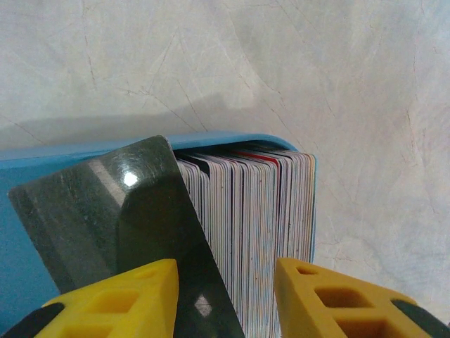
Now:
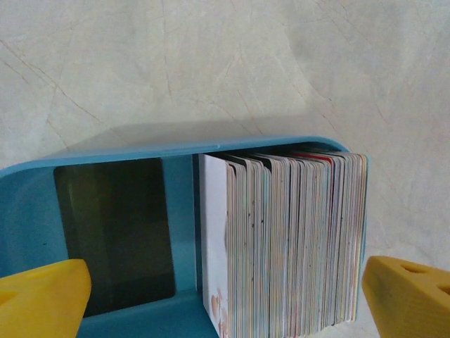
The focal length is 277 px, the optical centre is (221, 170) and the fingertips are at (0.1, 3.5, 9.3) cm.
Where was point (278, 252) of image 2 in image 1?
[220, 267]
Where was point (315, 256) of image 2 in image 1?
[261, 268]
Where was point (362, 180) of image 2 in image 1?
[310, 182]
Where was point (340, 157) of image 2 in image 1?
[287, 157]
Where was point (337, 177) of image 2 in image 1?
[284, 179]
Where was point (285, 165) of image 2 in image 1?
[226, 168]
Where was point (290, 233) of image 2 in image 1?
[233, 245]
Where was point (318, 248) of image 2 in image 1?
[264, 259]
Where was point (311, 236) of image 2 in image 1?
[257, 247]
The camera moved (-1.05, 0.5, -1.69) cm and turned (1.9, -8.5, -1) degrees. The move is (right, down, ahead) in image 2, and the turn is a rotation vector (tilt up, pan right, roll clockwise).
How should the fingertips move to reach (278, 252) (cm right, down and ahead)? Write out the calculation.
In image 1: (220, 267)
Lens distortion: small
Without the rotation = (220, 267) rotated by (-1.9, 8.5, 1) degrees = (260, 279)
Shift in y = 279 - 252 = 27 px
Pixels from centre = 279 - 170 = 109 px
Depth = (focal length * move down - pixels from centre * move ahead) / shift = (277 * 0.5 - 109 * (-1.69)) / 27 = (138.5 - (-184.21)) / 27 = 322.71 / 27 = 12.0 cm
Right of the camera = (x - centre x) * depth / focal length = (278 - 221) * 12.0 / 277 = 2.5 cm
Down from the camera = (y - centre y) * depth / focal length = (252 - 170) * 12.0 / 277 = 3.6 cm
From the fingertips = (right, down, depth) - fingertips = (2.5, 3.6, 12.0) - (0.1, 3.5, 9.3) = (2.4, 0.1, 2.7) cm
Would closing now pinch that exact spot? no
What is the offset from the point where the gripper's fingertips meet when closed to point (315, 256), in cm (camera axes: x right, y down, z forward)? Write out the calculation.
In image 1: (261, 268)
Lens distortion: small
Without the rotation = (261, 268) rotated by (-1.9, 8.5, 1) degrees = (303, 283)
Shift in y = 283 - 256 = 27 px
Pixels from centre = 283 - 170 = 113 px
Depth = (focal length * move down - pixels from centre * move ahead) / shift = (277 * 0.5 - 113 * (-1.69)) / 27 = (138.5 - (-190.97)) / 27 = 329.47 / 27 = 12.2 cm
Right of the camera = (x - centre x) * depth / focal length = (315 - 221) * 12.2 / 277 = 4.1 cm
Down from the camera = (y - centre y) * depth / focal length = (256 - 170) * 12.2 / 277 = 3.8 cm
From the fingertips = (right, down, depth) - fingertips = (4.1, 3.8, 12.2) - (0.1, 3.5, 9.3) = (4.0, 0.3, 2.9) cm
Would closing now pinch that exact spot? no
